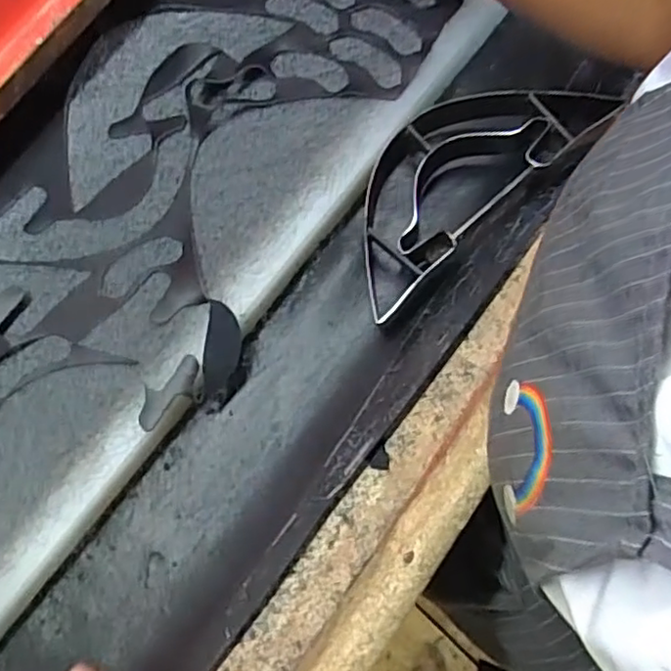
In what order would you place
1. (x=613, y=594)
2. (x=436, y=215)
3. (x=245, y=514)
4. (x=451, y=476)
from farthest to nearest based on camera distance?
1. (x=436, y=215)
2. (x=245, y=514)
3. (x=451, y=476)
4. (x=613, y=594)

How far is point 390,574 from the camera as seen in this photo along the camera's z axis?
1.486 feet

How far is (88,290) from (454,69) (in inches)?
14.77

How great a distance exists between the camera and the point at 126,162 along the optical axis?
578 mm

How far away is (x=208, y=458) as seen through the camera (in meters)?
0.54

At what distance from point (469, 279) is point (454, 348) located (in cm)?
6.1

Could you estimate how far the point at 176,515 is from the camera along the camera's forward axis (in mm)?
522

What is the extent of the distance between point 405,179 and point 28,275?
0.33 m

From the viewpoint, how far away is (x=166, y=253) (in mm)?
549

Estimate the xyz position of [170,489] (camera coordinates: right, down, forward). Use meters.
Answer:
(-0.131, 0.122, 0.530)

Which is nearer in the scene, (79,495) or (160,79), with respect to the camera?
(79,495)

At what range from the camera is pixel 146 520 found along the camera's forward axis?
0.52m

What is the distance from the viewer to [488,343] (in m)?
0.53

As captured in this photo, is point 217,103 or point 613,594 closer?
point 613,594

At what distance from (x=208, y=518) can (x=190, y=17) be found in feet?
1.46

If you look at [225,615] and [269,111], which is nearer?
[225,615]

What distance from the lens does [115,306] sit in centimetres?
53.9

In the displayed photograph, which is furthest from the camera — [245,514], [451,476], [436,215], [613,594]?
[436,215]

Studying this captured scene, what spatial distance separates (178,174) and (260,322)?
14.4 centimetres

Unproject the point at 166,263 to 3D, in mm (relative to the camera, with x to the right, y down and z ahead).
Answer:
(-138, -59, 547)

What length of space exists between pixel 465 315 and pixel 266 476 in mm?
201

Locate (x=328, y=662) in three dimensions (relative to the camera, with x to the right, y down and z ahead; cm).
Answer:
(-0.5, 21.8, 44.4)

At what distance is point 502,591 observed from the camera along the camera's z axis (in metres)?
0.54
